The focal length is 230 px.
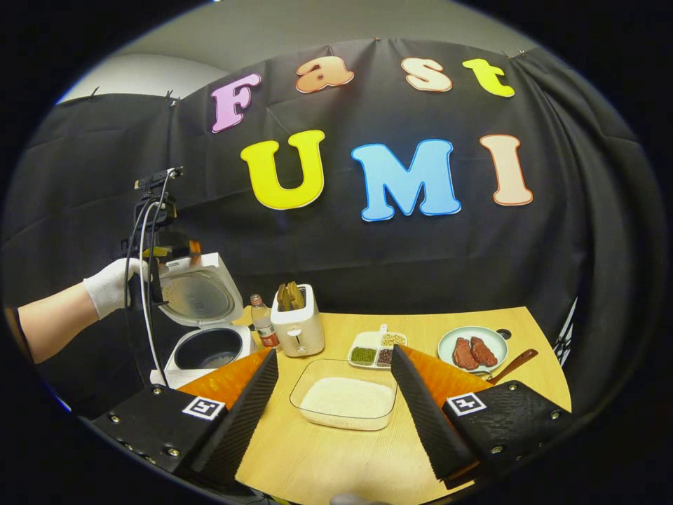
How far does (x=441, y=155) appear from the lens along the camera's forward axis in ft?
2.072

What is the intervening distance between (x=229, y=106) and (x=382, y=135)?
2.227 ft

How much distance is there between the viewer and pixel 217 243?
875 millimetres

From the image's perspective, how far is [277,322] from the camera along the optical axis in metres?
0.527

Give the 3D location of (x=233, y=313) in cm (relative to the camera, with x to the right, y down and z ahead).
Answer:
(-26.0, 17.6, 51.2)

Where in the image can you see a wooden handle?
(513,365)

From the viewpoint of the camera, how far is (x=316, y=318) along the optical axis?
0.564 m

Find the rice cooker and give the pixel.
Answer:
(201,330)

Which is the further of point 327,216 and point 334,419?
point 327,216

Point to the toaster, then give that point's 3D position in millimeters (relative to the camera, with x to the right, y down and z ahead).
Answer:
[297, 326], at (-97, 209, 530)

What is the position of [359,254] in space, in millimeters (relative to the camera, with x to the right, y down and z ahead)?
(79, 10, 783)

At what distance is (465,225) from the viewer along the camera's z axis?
66.8 cm

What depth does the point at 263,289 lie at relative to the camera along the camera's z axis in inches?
35.44

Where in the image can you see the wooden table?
(492, 319)

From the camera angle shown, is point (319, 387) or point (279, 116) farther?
point (279, 116)

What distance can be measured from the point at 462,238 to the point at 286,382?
731 mm

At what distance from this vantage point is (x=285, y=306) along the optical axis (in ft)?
1.888

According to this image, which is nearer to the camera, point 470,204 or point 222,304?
point 222,304

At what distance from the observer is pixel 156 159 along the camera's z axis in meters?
0.759

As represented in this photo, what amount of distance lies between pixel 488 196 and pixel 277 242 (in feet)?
2.583

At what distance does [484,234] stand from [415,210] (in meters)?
0.265
